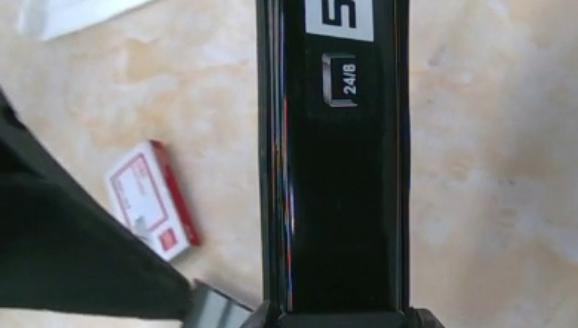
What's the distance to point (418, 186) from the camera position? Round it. 27cm.
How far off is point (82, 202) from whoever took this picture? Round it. 20cm.
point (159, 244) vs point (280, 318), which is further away Point (159, 244).
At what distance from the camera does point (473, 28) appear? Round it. 28cm.
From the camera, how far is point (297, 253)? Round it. 13cm.
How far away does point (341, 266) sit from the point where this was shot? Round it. 12cm.
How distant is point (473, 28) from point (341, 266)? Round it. 18cm.
